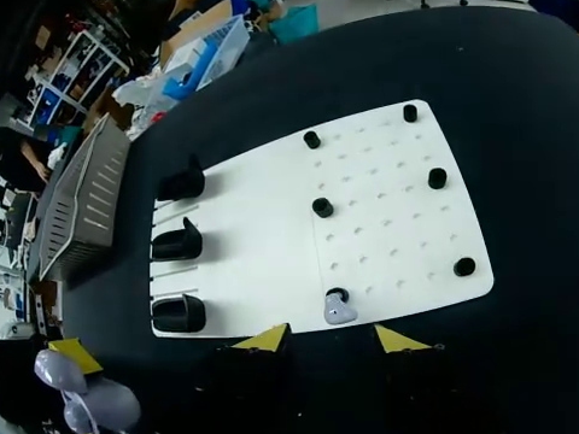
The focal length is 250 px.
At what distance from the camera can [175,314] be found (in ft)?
0.572

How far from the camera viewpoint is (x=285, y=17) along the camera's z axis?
997 mm

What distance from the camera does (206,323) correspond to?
0.637ft

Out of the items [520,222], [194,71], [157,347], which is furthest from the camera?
[194,71]

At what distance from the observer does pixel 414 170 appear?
6.27 inches

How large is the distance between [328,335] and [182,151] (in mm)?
273

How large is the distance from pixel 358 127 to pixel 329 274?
11.7 cm

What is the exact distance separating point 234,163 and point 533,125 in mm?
275

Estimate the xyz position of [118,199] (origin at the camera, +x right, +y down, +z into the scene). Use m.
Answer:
(-0.288, -0.033, 0.357)

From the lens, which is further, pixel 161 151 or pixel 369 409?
pixel 161 151

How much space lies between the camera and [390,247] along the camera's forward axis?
151mm

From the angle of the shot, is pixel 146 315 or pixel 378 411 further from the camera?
pixel 146 315

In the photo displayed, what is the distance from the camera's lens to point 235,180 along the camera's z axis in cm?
22.5

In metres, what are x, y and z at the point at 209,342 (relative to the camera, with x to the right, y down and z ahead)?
(-0.074, 0.107, 0.195)

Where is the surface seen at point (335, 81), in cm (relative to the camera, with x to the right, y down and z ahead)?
(4.2, -13.9, 22.9)

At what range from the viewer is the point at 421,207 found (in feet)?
0.490

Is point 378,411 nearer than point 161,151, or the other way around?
point 378,411

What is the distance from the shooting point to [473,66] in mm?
171

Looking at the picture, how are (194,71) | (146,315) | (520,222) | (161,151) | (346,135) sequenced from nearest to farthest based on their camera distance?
(520,222), (346,135), (146,315), (161,151), (194,71)

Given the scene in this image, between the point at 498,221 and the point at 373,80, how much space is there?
0.560ft

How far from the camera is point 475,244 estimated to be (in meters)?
0.127

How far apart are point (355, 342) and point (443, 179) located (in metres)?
0.122

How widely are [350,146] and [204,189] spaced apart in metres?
0.143
